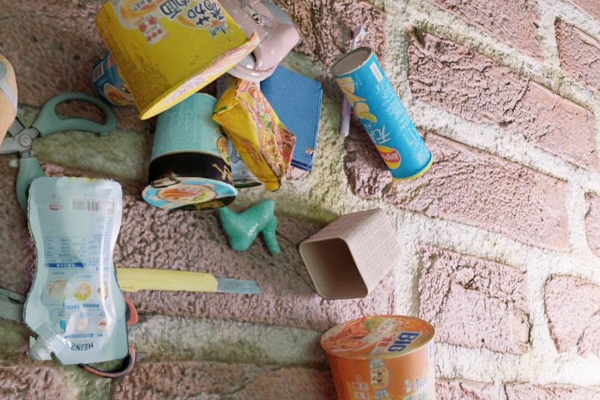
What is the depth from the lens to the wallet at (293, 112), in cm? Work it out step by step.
Edges: (274, 71), (312, 167)
True span parallel to the image plane ≈ 14.5 cm
Span in the image = √((312 − 274)² + (167 − 71)²) = 103 px
Focal length ≈ 700 px
Distance from the camera = focal length × true span / span in the image = 700 × 14.5 / 103 = 98.5 cm
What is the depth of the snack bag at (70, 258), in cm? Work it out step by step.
Edges: (74, 177), (74, 365)
True span parallel to the image plane ≈ 19.5 cm
Span in the image = 365 − 177 = 188 px
Distance from the camera = focal length × true span / span in the image = 700 × 19.5 / 188 = 72.6 cm
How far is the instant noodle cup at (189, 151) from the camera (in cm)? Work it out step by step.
Edges: (194, 93), (194, 209)
True span parallel to the image plane ≈ 13.8 cm
Span in the image = 209 − 93 = 116 px
Distance from the camera = focal length × true span / span in the image = 700 × 13.8 / 116 = 83.3 cm
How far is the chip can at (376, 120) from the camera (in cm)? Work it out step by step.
Edges: (345, 52), (416, 177)
True span parallel to the image plane ≈ 21.9 cm
Span in the image = √((416 − 345)² + (177 − 52)²) = 144 px
Distance from the camera = focal length × true span / span in the image = 700 × 21.9 / 144 = 106.5 cm
